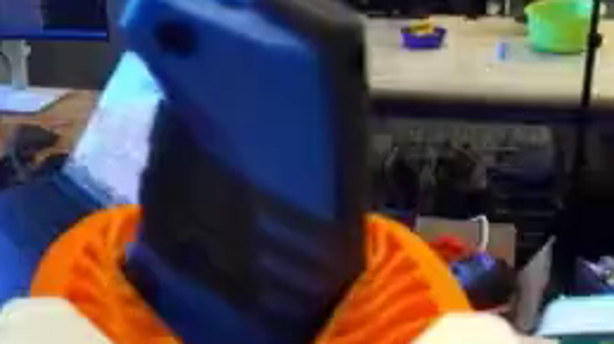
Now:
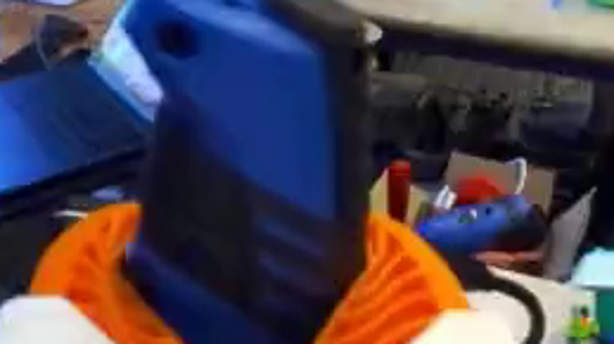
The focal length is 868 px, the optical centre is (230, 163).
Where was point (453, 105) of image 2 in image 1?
[421, 160]
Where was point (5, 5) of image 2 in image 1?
out of view
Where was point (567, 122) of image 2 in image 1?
[533, 163]
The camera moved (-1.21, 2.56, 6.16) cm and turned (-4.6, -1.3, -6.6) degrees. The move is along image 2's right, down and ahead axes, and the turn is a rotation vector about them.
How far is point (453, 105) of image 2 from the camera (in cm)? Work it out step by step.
In image 1: (421, 160)
Lens distortion: small
Without the rotation = (421, 160) rotated by (4.6, 1.3, 6.6) degrees = (445, 113)
Shift in x = 445 - 453 = -8 px, too small to triangulate
Depth by eye ~ 290.3 cm
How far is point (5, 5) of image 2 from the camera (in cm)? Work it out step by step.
In image 1: out of view, so can't triangulate
Depth by eye ~ 190.7 cm
